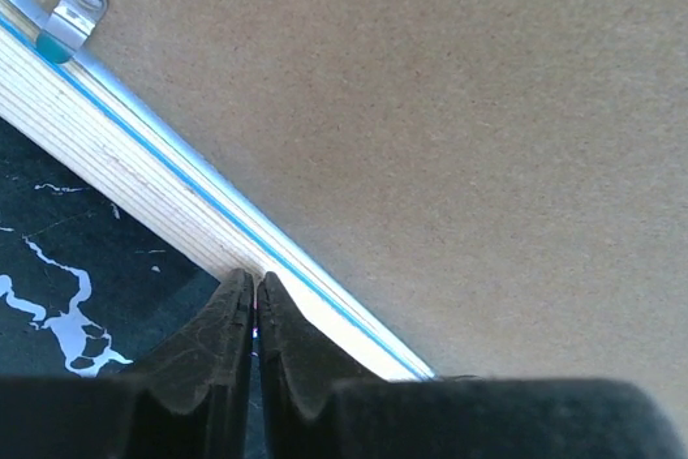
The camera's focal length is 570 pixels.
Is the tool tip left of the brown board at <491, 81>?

yes

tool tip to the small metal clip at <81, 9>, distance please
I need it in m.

about 0.077 meters

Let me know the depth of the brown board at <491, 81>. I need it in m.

about 0.137 meters

